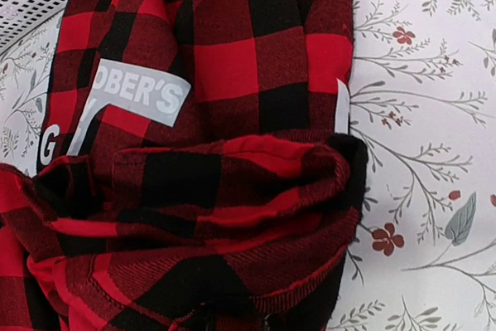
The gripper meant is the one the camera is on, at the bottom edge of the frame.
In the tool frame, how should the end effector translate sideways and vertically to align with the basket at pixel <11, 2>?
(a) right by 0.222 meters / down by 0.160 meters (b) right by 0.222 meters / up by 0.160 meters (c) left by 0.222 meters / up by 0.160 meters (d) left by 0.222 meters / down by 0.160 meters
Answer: c
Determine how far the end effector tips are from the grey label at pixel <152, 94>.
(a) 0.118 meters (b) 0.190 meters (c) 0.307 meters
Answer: a
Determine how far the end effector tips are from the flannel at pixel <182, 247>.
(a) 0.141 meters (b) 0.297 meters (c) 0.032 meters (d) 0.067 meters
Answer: c
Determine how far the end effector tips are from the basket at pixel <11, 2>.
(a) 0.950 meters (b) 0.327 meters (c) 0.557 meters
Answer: b
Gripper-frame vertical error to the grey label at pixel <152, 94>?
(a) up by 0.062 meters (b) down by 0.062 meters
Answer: a
